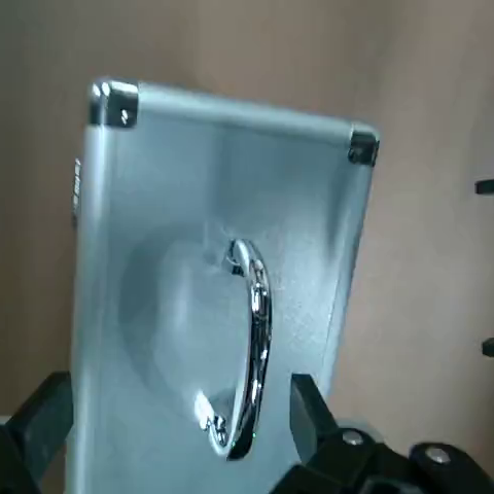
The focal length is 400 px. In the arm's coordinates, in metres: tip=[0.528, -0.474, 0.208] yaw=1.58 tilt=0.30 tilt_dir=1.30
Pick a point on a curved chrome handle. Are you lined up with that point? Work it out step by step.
Curved chrome handle: pixel (231, 439)
Going straight down, the gripper lands at: (159, 328)
Offset right in the picture ~ 0.025 m
Offset up in the picture ~ -0.041 m
Picture right, in the arm's axes = (cos(yaw), sin(yaw)) = (cos(1.58), sin(1.58)) = (-0.009, 1.000)
Picture up, in the arm's axes = (-sin(yaw), cos(yaw)) = (-1.000, -0.009)
Move = offset right * picture right + offset up * picture up = 0.025 * (-0.009, 1.000) + (-0.041) * (-1.000, -0.009) = (0.041, 0.025) m
Goal = tip + move = (0.528, -0.474) + (0.041, 0.025) = (0.569, -0.449) m
Distance to move = sqrt(0.041**2 + 0.025**2) = 0.048 m
Lined up (within 0.02 m)? 0.048 >= 0.02, so no
